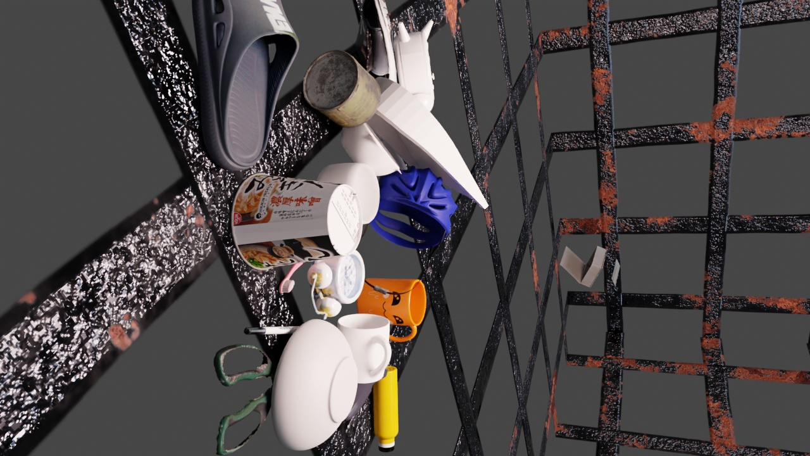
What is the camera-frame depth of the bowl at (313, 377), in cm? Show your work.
Edge pixels: (327, 321), (302, 450)
Real span across the view ≈ 18.0 cm
Span in pixels = √((327 − 302)² + (450 − 321)²) = 131 px
Focal length ≈ 580 px
Depth = focal length × real span / span in pixels = 580 × 18.0 / 131 = 79.7 cm
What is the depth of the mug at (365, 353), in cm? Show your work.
Edge pixels: (364, 313), (364, 384)
Real span across the view ≈ 10.8 cm
Span in pixels = 384 − 313 = 71 px
Depth = focal length × real span / span in pixels = 580 × 10.8 / 71 = 88.2 cm
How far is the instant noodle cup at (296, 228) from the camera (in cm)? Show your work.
Edge pixels: (230, 220), (361, 220)
Real span across the view ≈ 16.2 cm
Span in pixels = 361 − 230 = 131 px
Depth = focal length × real span / span in pixels = 580 × 16.2 / 131 = 71.7 cm
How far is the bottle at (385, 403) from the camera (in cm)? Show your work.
Edge pixels: (388, 366), (389, 451)
Real span across the view ≈ 15.0 cm
Span in pixels = √((389 − 388)² + (451 − 366)²) = 85 px
Depth = focal length × real span / span in pixels = 580 × 15.0 / 85 = 102.4 cm
